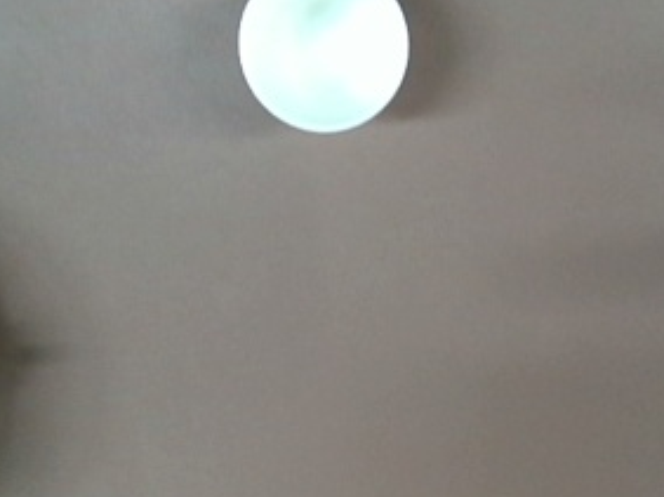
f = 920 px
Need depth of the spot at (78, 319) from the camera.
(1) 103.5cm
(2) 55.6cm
2
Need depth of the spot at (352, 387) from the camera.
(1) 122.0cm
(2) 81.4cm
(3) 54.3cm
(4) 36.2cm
3
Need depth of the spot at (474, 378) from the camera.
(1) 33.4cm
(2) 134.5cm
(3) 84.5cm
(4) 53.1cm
4
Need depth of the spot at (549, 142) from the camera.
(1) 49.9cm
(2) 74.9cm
1
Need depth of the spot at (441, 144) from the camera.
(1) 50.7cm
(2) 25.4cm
1
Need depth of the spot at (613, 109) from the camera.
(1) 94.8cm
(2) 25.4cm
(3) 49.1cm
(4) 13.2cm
3
